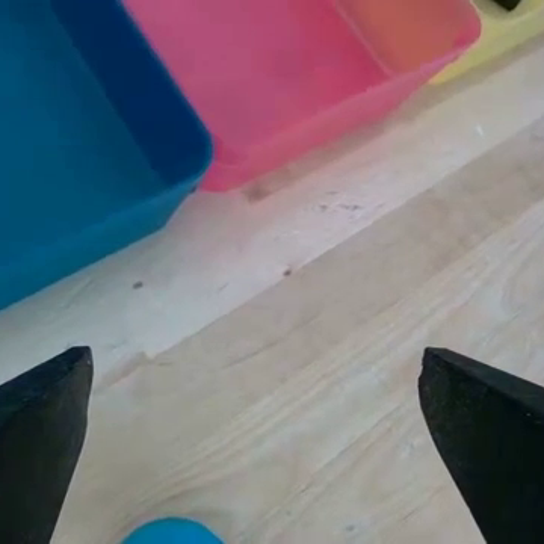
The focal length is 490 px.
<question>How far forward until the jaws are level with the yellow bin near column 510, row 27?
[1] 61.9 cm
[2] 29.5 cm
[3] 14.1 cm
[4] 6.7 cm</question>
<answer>2</answer>
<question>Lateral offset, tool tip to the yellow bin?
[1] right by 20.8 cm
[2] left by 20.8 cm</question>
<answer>1</answer>
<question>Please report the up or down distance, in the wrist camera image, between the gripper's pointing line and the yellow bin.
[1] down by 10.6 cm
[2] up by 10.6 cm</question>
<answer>2</answer>
